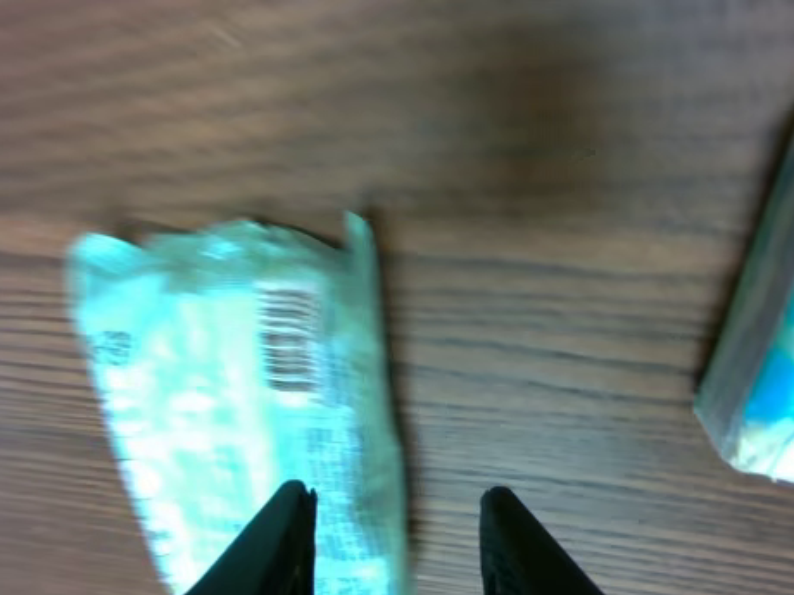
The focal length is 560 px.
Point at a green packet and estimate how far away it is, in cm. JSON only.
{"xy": [228, 313], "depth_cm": 11.9}
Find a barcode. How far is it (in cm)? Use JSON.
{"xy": [289, 304], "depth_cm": 11.8}
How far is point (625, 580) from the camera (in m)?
0.164
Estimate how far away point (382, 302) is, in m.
0.142
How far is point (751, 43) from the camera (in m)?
0.106
